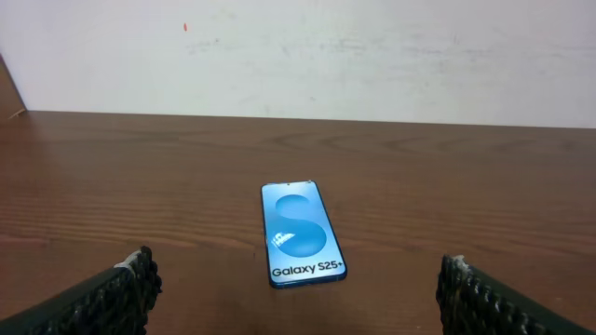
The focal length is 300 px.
<question>How far is the phone from me, looking through this camera?
A. 0.589 metres B. 0.420 metres C. 0.300 metres</question>
<answer>C. 0.300 metres</answer>
<question>How big is the sideways gap from the hand to the phone, and which way, in meters?</question>
<answer>Right by 0.005 metres</answer>
